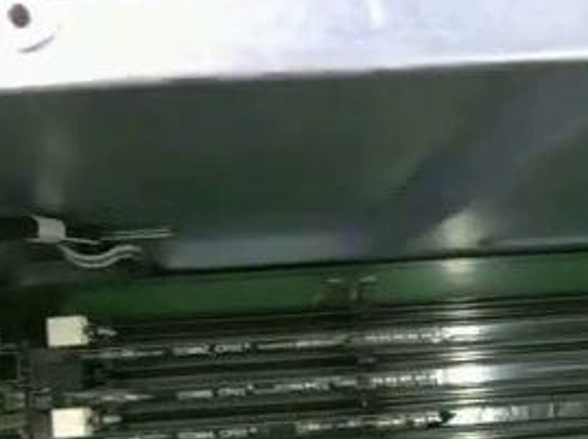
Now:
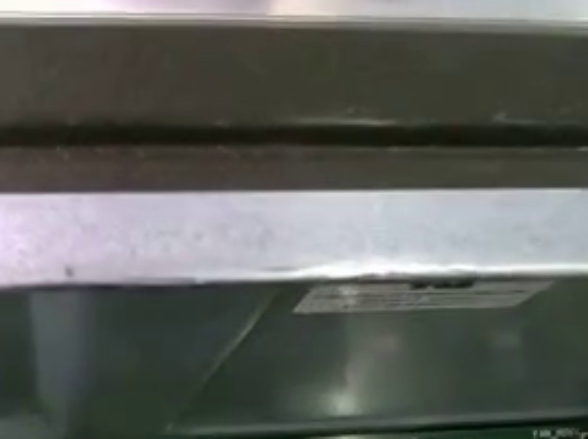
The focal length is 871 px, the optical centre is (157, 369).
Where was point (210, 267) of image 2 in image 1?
moved
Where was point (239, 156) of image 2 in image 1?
moved
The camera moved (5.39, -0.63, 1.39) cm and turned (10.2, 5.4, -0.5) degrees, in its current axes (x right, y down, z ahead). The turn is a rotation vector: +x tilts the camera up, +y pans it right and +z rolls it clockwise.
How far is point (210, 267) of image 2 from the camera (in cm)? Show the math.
Same point in image 1: it moved, so can't triangulate
Depth: about 5.8 cm
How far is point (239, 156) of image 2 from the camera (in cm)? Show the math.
Same point in image 1: it moved, so can't triangulate
Depth: about 6.0 cm
